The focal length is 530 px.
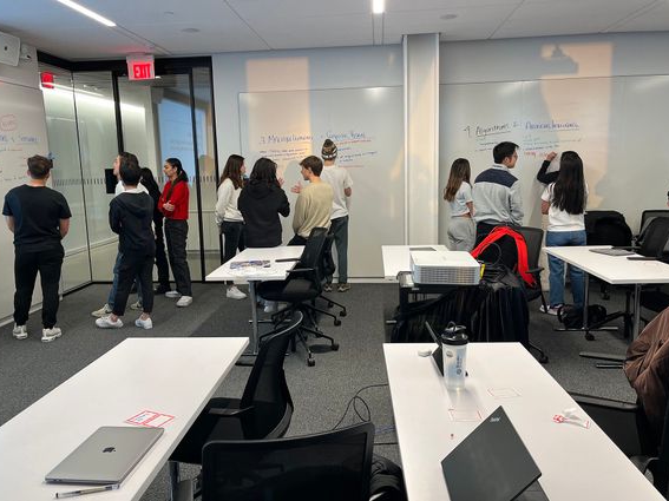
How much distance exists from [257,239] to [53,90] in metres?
3.35

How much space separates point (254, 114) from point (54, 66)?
7.94 feet

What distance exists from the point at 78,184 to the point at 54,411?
5.56 meters

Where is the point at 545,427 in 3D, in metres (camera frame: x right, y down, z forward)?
(0.61, 0.52, 1.56)

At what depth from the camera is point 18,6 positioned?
4.22 metres

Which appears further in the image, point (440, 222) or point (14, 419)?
point (440, 222)

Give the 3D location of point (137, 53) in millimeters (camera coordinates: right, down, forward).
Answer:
(-2305, -2304, 6143)

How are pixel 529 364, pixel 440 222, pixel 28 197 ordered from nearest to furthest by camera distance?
pixel 529 364 → pixel 28 197 → pixel 440 222

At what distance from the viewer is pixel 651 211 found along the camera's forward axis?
234 inches

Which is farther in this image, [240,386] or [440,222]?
[440,222]

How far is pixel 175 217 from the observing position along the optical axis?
557cm

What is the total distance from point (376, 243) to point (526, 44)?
2797mm

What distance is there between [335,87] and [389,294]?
2501 mm

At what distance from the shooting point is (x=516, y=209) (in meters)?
4.99

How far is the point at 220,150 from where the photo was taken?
21.1ft

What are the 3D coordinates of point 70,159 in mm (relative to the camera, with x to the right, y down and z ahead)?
(-3255, -1119, 6448)

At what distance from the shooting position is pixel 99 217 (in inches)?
269

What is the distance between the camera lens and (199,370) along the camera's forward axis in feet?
6.62

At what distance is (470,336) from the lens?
128 inches

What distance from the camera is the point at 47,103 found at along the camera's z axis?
6021mm

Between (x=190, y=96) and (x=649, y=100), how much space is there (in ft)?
17.4

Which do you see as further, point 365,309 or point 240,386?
point 365,309

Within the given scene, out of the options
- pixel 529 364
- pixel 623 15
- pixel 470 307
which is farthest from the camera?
pixel 623 15
